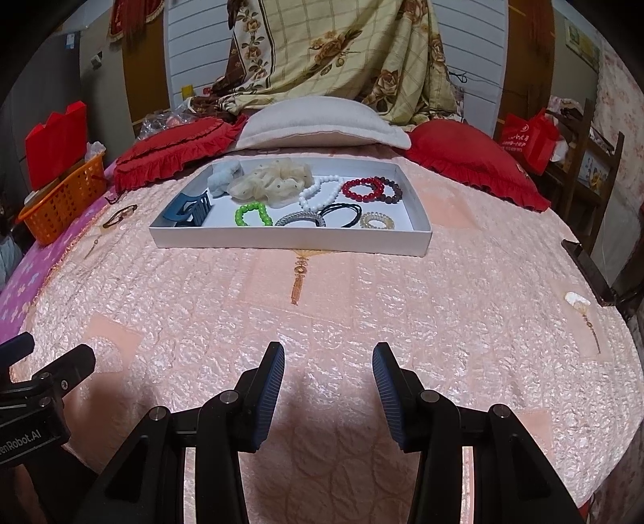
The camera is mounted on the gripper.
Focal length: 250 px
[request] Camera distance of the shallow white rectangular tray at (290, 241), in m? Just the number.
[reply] 0.259
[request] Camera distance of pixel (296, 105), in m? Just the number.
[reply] 0.464
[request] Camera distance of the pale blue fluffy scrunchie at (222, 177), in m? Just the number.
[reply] 0.331
